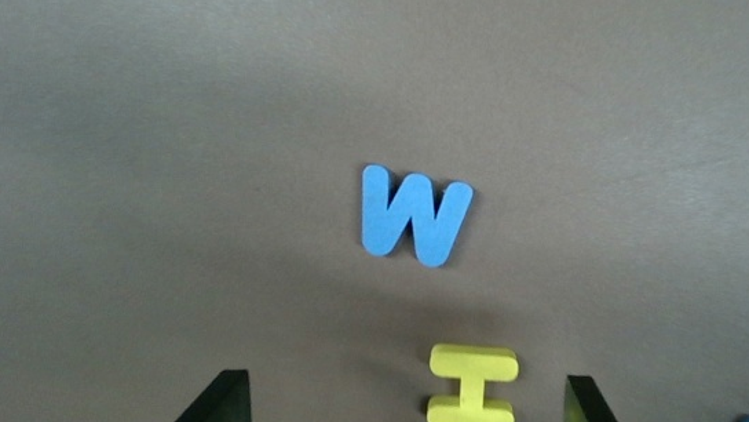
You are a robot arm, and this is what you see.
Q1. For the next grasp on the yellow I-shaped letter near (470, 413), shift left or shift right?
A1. right

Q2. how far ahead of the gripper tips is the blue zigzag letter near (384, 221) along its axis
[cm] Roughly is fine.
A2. roughly 3 cm

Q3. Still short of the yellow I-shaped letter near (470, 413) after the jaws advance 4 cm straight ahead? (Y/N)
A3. N

